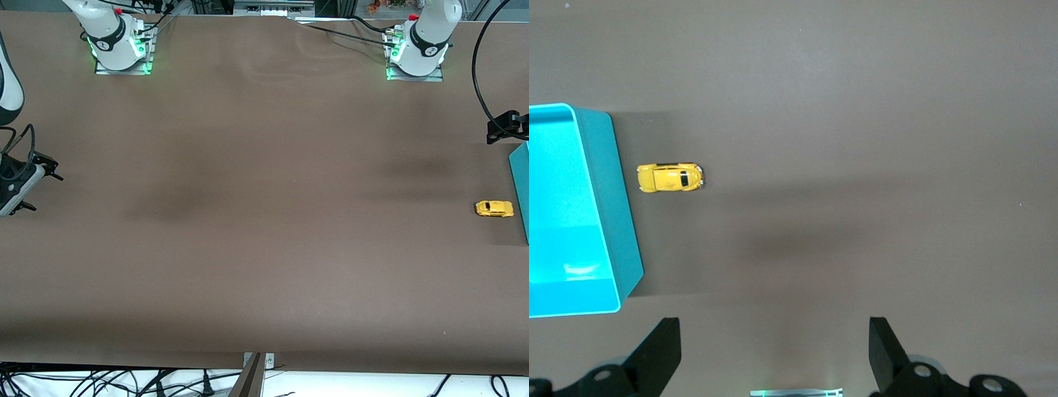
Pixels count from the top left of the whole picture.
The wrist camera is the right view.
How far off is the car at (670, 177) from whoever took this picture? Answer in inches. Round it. 21in
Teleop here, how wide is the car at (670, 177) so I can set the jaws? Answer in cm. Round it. 5cm
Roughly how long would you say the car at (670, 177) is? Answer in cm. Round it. 11cm
